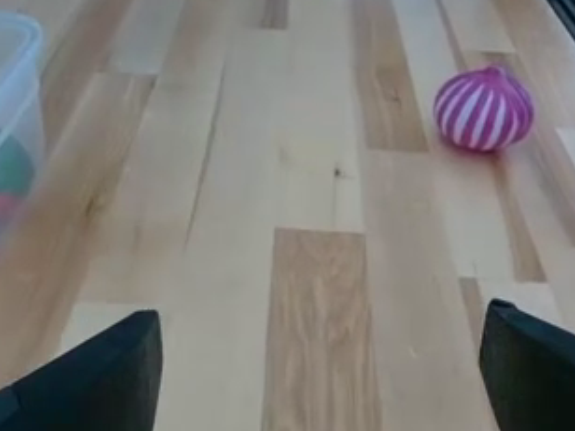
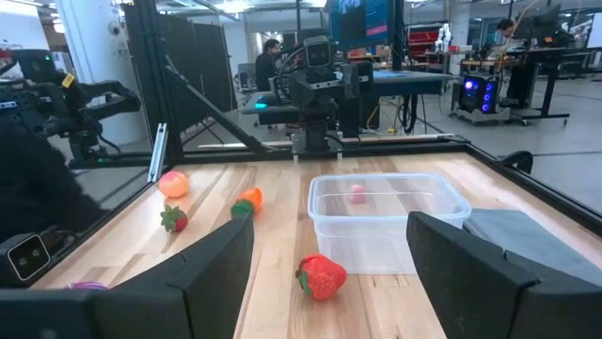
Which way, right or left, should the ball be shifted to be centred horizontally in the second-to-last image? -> left
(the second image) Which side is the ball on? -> left
